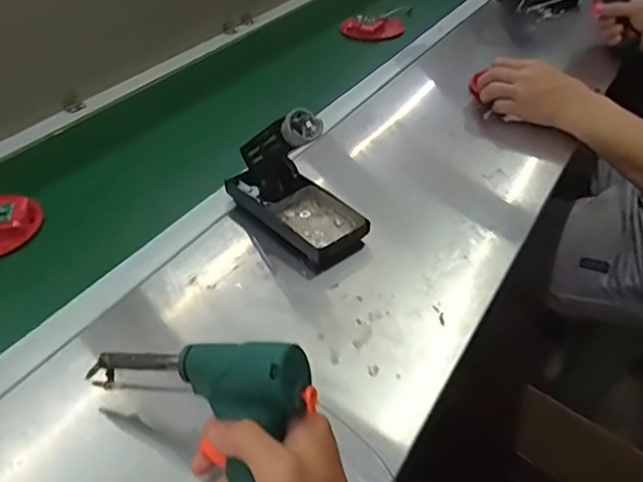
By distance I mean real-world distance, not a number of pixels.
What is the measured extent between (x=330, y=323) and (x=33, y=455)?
26.7 centimetres

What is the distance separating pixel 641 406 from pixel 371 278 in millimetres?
1234

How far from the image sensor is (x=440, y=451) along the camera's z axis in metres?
1.026

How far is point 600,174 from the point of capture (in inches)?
39.00

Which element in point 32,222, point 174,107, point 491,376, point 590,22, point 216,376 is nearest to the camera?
point 216,376

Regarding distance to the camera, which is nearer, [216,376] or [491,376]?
[216,376]

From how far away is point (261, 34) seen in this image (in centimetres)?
122.1

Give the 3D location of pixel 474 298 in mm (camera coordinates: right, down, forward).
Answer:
(146, 55, 543)

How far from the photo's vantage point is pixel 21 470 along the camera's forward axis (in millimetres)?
387

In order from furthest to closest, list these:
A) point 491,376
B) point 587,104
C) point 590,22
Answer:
point 590,22 > point 491,376 > point 587,104

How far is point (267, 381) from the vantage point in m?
0.331

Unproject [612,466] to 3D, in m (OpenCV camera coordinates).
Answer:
(0.438, 0.341, 0.869)

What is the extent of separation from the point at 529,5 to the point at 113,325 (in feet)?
3.405

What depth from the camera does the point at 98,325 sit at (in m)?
0.508

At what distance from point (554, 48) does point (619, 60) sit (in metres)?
0.163

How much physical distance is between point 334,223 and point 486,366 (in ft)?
1.698

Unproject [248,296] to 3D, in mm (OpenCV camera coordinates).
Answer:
(-72, 54, 538)

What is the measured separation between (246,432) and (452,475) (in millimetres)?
831

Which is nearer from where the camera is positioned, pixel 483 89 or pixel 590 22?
pixel 483 89

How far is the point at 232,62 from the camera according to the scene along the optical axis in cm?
122.6

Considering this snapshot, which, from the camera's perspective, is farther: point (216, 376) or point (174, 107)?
point (174, 107)

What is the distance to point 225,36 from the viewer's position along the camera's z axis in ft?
3.544

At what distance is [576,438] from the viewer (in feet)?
2.917
